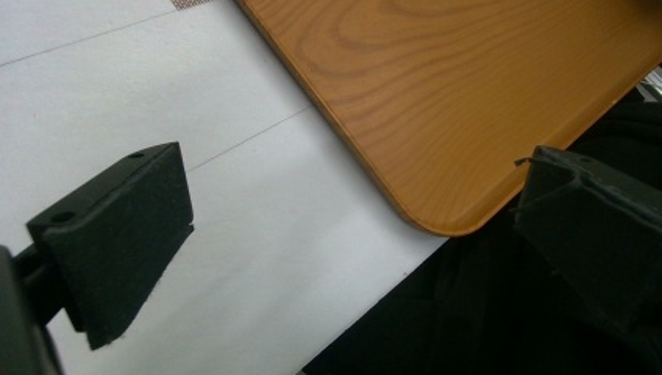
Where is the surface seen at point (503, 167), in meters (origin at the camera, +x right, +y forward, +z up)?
(0.108, 0.212, 0.012)

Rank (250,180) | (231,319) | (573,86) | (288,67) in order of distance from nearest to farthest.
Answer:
(231,319) → (250,180) → (288,67) → (573,86)

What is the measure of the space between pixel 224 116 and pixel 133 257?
0.125m

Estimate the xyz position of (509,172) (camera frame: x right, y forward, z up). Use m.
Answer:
(0.112, 0.211, 0.009)

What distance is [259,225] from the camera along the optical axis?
167 mm

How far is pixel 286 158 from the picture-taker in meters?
0.183

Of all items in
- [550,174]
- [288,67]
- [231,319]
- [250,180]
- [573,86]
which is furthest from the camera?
[573,86]

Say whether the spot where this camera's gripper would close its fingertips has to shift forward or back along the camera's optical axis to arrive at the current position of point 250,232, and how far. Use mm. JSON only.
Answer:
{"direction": "forward", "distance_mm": 57}

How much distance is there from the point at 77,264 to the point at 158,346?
0.335 feet

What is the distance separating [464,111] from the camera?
8.63 inches

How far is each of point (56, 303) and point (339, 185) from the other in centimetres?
13.8

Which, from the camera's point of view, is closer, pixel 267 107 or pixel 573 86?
pixel 267 107

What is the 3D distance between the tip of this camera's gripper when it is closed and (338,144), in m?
0.088

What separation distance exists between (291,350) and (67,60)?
0.181 m

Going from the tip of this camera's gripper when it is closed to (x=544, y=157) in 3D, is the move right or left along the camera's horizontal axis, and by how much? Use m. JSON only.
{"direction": "right", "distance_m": 0.047}

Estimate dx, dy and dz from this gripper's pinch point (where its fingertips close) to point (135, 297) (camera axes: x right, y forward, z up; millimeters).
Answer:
(-46, -37, -28)

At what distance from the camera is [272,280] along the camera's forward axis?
159 millimetres

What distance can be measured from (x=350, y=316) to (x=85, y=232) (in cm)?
12.9

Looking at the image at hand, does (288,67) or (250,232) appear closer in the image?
(250,232)

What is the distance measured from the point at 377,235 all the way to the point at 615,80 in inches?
9.72

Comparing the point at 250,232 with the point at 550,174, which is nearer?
the point at 550,174

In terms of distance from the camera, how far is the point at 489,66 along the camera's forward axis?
0.239m

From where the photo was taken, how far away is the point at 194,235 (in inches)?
6.19

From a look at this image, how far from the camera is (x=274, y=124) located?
18.8cm

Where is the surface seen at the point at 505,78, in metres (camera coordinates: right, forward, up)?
(0.123, 0.239, 0.077)

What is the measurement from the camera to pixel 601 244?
0.066 m

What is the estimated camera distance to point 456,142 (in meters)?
0.209
